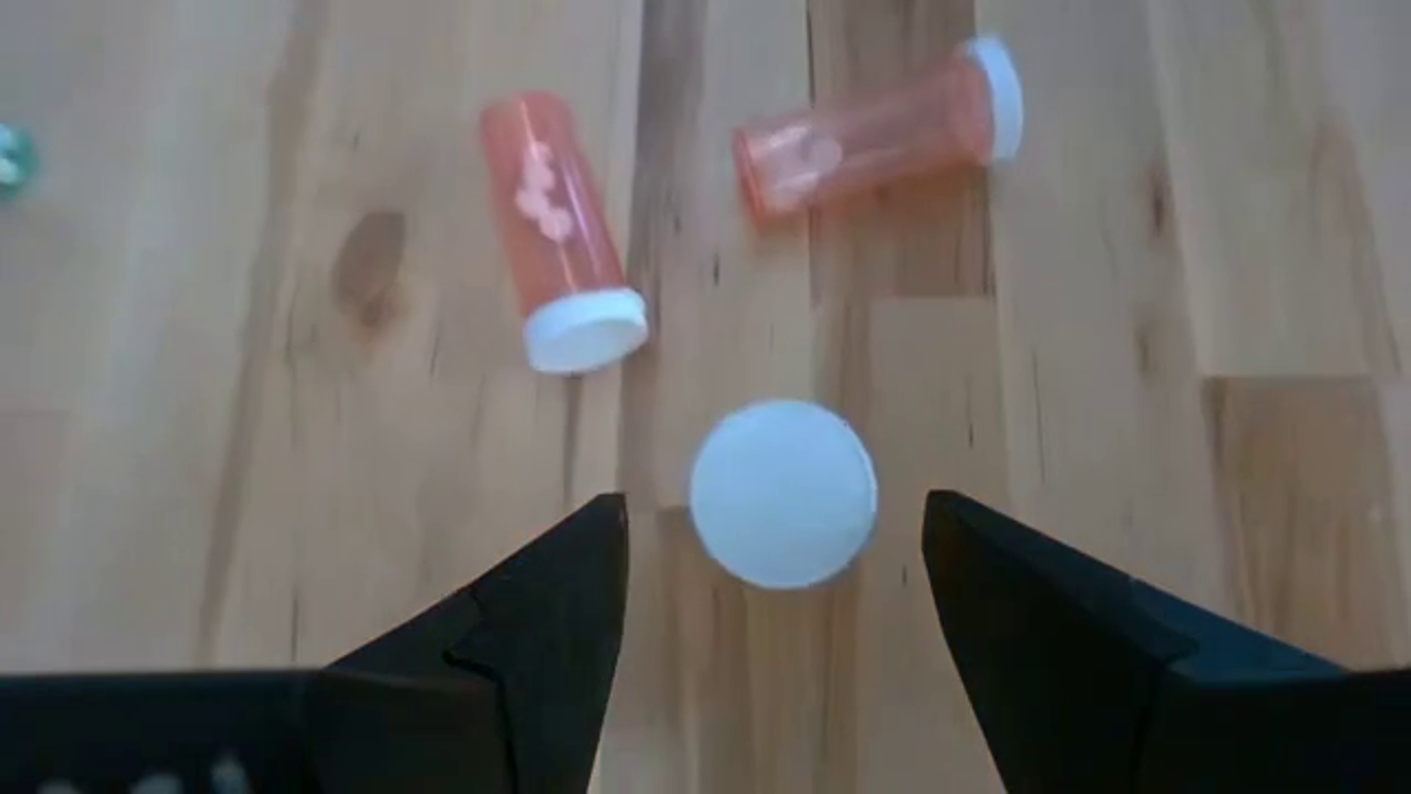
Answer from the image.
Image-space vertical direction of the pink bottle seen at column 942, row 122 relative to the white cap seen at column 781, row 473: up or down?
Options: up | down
up
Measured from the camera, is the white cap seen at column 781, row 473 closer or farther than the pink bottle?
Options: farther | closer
closer
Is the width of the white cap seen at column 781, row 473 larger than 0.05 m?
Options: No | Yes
No
